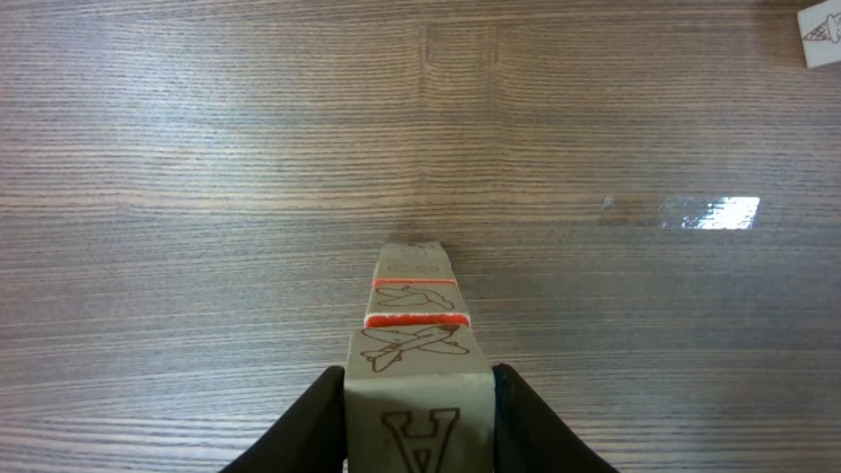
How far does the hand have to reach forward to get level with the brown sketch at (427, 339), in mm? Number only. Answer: 12
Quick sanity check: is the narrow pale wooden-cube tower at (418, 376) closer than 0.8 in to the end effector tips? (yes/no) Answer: Yes
